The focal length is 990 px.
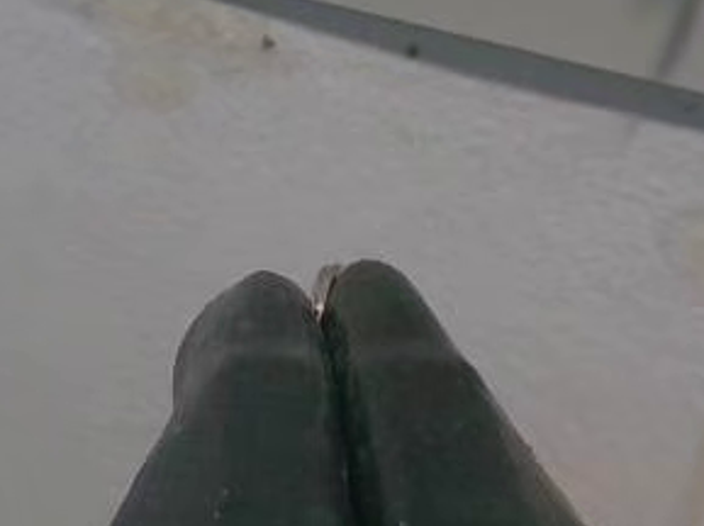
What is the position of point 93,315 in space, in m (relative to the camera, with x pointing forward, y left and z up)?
(0.410, 0.110, -0.022)

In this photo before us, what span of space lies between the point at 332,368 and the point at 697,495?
0.265 metres

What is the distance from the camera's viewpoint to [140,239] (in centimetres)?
38.4

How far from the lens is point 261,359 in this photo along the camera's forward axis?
0.251 feet

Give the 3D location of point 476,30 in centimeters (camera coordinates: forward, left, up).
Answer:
(29.5, -3.6, 6.9)

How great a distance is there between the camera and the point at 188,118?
35.5 centimetres

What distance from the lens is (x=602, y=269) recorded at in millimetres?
304

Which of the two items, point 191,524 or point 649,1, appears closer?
point 191,524

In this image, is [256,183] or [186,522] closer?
[186,522]

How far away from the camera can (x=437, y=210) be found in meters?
0.322

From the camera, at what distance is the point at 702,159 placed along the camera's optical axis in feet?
0.922

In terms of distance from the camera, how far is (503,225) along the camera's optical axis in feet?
1.031

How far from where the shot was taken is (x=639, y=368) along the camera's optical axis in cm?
31.0

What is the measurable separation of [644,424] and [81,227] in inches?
8.89

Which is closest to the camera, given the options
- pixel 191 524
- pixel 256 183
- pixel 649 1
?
pixel 191 524

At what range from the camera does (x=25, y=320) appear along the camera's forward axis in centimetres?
43.2

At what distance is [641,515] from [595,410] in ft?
0.122

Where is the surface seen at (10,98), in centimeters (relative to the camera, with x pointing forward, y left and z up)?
(39.2, 14.1, 6.8)

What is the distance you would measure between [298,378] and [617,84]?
0.755 feet

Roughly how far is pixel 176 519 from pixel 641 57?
0.798 feet

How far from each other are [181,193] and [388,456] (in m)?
0.309

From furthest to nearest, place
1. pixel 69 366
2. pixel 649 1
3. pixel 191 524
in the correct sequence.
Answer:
pixel 69 366 > pixel 649 1 > pixel 191 524

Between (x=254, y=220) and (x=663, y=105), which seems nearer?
(x=663, y=105)
